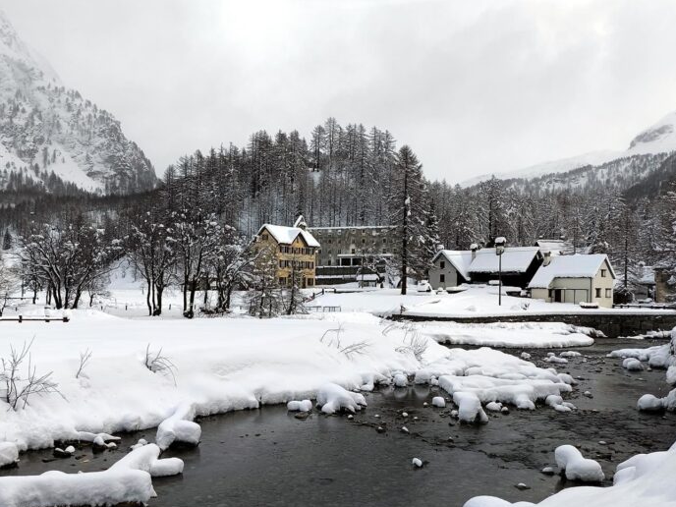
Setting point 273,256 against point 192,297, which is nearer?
point 192,297

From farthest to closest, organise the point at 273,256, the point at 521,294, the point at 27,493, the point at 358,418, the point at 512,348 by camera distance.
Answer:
the point at 521,294 → the point at 273,256 → the point at 512,348 → the point at 358,418 → the point at 27,493

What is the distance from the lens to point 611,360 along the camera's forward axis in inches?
1324

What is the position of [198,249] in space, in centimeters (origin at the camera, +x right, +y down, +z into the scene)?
(-1307, -36, 4934)

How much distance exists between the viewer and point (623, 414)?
1933 cm

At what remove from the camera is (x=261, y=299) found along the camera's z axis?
43.6 meters

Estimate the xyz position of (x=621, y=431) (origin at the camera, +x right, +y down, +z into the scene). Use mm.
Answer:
(9121, 5766, 16900)

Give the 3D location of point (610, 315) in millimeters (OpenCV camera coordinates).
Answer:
(26633, 6177, 51937)

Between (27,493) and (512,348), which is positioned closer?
(27,493)

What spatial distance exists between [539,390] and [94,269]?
54331 mm

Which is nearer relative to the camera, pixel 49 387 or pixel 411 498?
pixel 411 498

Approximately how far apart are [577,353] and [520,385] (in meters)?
18.0

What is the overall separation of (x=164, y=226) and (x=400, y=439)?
1900 inches

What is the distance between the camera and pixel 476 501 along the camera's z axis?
9.21 metres

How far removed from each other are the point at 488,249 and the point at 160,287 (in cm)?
5046

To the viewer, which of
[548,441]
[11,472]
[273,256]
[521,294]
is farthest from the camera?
[521,294]

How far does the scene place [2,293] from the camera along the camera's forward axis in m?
69.3

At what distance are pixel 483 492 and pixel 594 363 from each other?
24014 mm

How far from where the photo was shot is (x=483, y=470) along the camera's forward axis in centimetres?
1319

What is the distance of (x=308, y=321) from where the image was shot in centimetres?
3424

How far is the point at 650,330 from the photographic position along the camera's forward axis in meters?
50.8

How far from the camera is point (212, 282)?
6805cm

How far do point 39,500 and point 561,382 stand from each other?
20286mm
